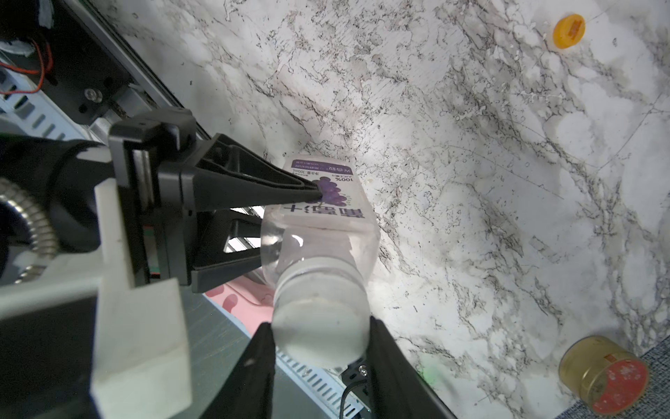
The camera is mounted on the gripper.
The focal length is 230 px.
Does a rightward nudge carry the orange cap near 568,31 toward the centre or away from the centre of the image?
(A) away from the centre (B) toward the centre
(A)
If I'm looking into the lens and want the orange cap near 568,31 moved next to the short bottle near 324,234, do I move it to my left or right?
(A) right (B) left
(A)
